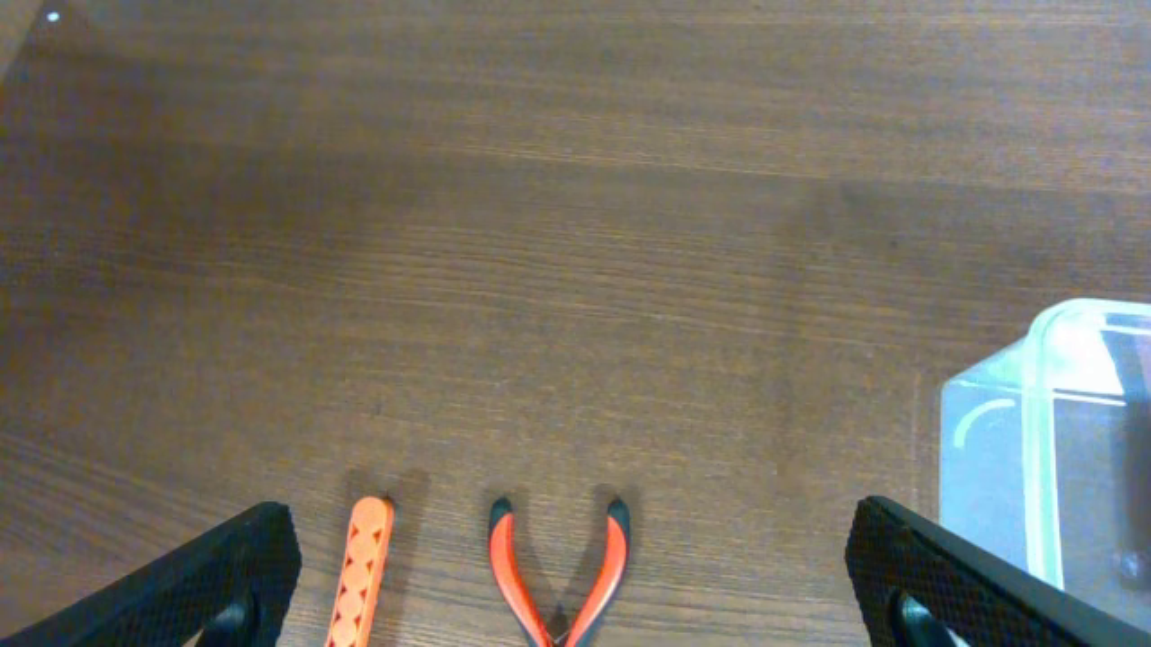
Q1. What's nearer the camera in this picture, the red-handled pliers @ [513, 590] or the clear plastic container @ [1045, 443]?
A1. the clear plastic container

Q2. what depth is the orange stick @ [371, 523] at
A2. 30.1cm

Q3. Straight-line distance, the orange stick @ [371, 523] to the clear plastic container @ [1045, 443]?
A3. 30.0cm

